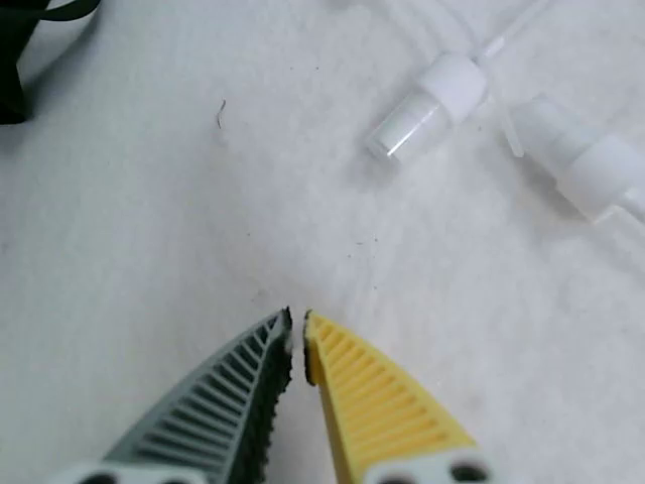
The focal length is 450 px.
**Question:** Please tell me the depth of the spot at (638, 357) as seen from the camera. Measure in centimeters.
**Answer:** The camera is 13.8 centimeters from the spot at (638, 357).

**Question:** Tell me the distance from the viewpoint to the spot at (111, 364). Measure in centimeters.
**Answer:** 18.1 centimeters, roughly.

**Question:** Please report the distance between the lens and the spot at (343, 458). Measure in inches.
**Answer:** That's 3.4 inches.

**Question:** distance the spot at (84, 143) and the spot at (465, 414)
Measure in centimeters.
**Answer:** It comes to 20.2 centimeters.

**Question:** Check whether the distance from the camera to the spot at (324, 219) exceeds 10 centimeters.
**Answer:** Yes

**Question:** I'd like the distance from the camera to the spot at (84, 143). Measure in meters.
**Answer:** Approximately 0.218 meters.

